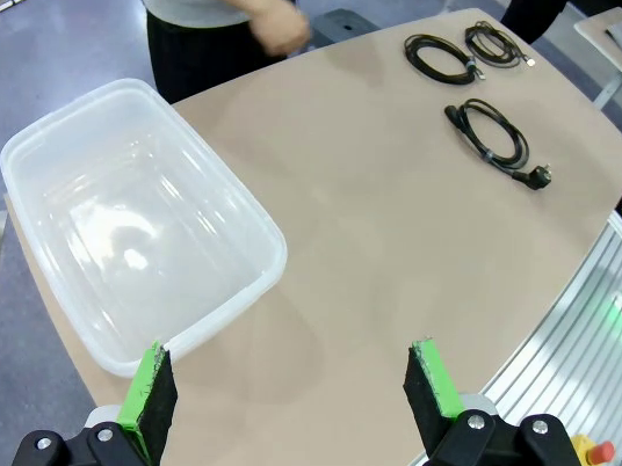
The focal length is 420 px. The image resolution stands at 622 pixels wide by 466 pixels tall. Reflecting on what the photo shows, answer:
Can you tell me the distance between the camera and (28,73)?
180.6cm

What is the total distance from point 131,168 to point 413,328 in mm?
430

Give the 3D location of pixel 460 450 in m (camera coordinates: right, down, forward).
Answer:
(0.037, 0.052, 0.088)

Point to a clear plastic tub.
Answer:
(128, 226)

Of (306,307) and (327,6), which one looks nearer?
(306,307)

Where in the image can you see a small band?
(438, 58)

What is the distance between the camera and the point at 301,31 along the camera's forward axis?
618 millimetres

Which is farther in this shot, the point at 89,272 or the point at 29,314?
the point at 29,314

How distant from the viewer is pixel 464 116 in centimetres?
68.4

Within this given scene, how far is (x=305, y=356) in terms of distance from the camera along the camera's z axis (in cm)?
46.5

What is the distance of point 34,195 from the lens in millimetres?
459

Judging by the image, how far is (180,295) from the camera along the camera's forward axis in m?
0.469

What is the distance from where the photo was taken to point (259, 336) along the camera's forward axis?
468 millimetres

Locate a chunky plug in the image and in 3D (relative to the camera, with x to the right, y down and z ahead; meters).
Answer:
(537, 177), at (0.385, -0.095, 0.641)

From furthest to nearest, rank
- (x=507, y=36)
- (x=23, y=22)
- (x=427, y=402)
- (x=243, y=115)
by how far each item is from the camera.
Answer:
1. (x=23, y=22)
2. (x=507, y=36)
3. (x=243, y=115)
4. (x=427, y=402)

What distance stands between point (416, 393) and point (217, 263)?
15.62 inches

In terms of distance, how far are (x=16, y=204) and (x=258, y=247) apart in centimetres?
26.9

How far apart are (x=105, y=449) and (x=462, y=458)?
0.088 metres

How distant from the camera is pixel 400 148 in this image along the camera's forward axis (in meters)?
0.652

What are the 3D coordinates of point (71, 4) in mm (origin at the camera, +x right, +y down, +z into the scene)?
(-1550, -1529, 2161)
